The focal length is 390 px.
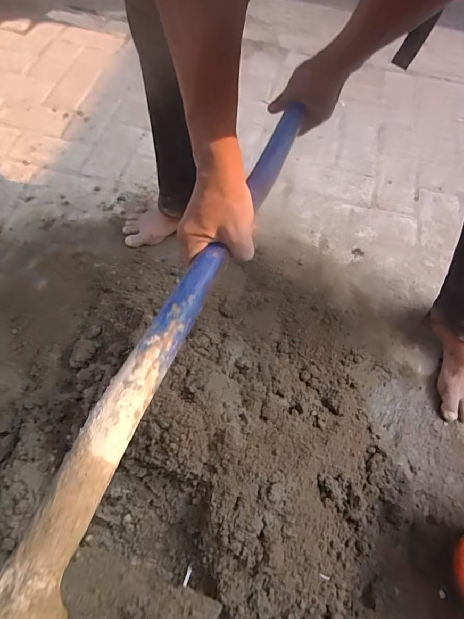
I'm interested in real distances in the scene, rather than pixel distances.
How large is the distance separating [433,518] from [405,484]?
0.201ft

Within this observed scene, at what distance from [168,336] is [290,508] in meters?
0.352

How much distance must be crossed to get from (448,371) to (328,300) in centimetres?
25.8

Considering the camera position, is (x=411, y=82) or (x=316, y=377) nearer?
(x=316, y=377)

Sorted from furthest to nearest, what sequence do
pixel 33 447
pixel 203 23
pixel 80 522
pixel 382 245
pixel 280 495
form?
pixel 382 245
pixel 33 447
pixel 280 495
pixel 203 23
pixel 80 522

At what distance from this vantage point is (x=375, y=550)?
0.589 metres

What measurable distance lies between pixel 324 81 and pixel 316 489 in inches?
22.74

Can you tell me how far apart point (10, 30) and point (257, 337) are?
127.1 centimetres

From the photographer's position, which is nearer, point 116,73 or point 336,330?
point 336,330

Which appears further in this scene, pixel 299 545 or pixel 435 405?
pixel 435 405

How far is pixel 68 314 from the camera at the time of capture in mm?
795

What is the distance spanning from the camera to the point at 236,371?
0.641 meters

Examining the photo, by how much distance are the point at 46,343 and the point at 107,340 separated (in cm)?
13.0

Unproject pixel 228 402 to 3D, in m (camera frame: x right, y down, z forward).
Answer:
(-0.006, 0.135, 0.569)

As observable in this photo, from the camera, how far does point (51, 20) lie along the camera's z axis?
1.262 meters

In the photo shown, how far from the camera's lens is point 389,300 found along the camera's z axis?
0.832 m

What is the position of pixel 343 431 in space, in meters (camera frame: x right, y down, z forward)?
(0.186, 0.203, 0.654)

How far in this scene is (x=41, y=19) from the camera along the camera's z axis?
1.257m

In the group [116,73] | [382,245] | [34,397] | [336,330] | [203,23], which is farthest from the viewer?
[116,73]

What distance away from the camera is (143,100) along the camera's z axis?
1076mm

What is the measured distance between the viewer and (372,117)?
3.638 feet

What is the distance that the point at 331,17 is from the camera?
1275mm

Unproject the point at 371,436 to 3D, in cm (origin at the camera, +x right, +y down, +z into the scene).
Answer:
(24.5, 22.3, 68.8)
